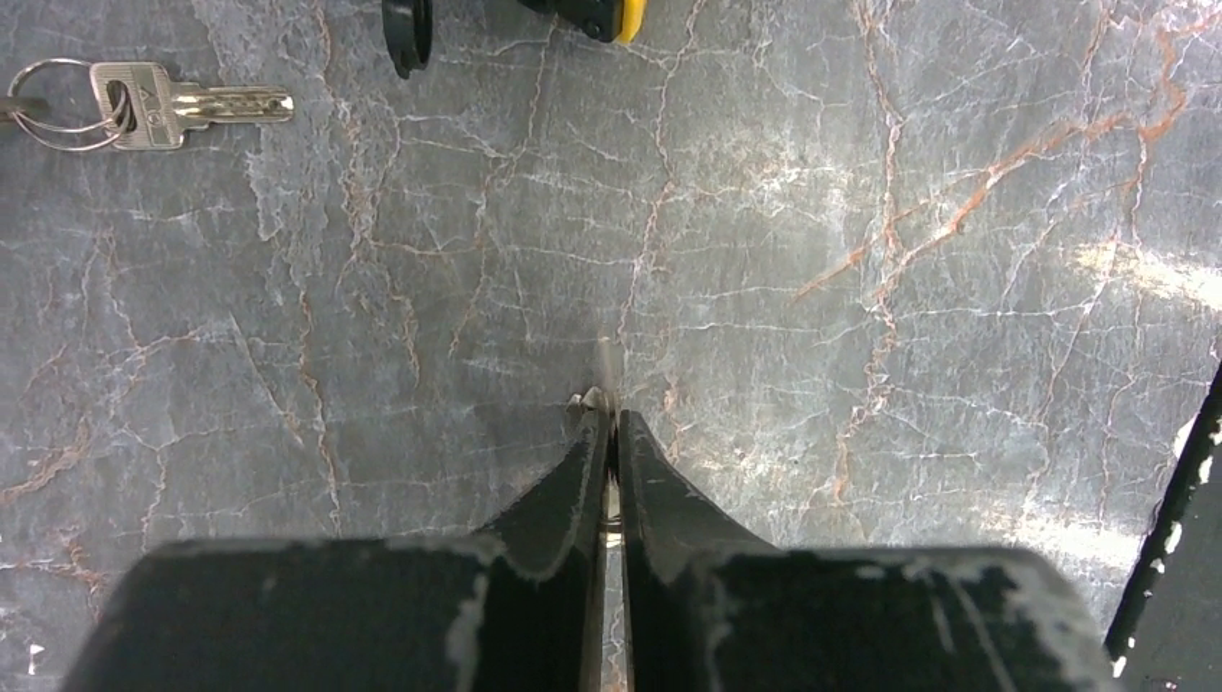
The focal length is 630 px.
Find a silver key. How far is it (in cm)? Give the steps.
Location: (176, 107)
Endpoints: (100, 105), (293, 105)
Apparent size = 293 - 100 = 193 px
Physical size ≈ 4.0 cm
Distance from the camera = focal length × physical size / apparent size = 630 × 4.0 / 193 = 13.1 cm
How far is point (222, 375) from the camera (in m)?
0.152
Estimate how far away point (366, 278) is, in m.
0.150
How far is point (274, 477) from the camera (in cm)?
15.7
